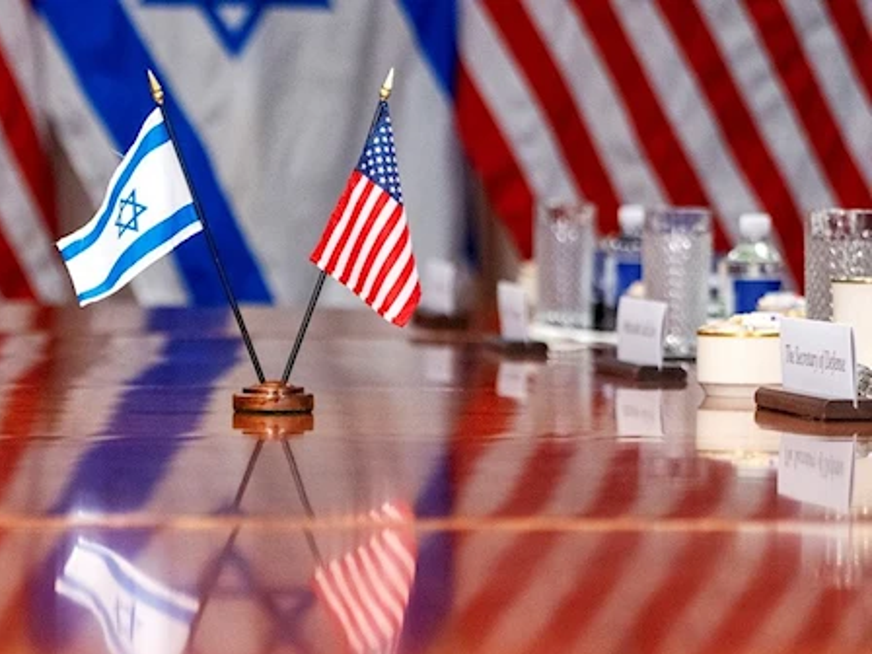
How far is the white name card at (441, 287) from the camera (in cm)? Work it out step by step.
Opposite edges: (440, 258), (437, 315)
Actual size ≈ 10.3 cm
Size in pixels = √((440 − 437)² + (315 − 258)²) = 57 px
Focal length ≈ 4080 px
Distance = focal length × actual size ÷ size in pixels = 4080 × 10.3 ÷ 57 = 737.3 cm
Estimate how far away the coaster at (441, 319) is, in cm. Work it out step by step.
Opposite edges: (414, 319), (469, 322)
Actual size ≈ 9.8 cm
Size in pixels = √((469 − 414)² + (322 − 319)²) = 55 px
Distance = focal length × actual size ÷ size in pixels = 4080 × 9.8 ÷ 55 = 727.0 cm
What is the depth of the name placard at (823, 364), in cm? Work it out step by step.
Opposite edges: (818, 320), (818, 397)
Actual size ≈ 8.3 cm
Size in pixels = 397 − 320 = 77 px
Distance = focal length × actual size ÷ size in pixels = 4080 × 8.3 ÷ 77 = 439.8 cm
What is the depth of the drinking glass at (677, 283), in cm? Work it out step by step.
Opposite edges: (678, 207), (672, 358)
Actual size ≈ 21.6 cm
Size in pixels = √((678 − 672)² + (358 − 207)²) = 151 px
Distance = focal length × actual size ÷ size in pixels = 4080 × 21.6 ÷ 151 = 583.6 cm
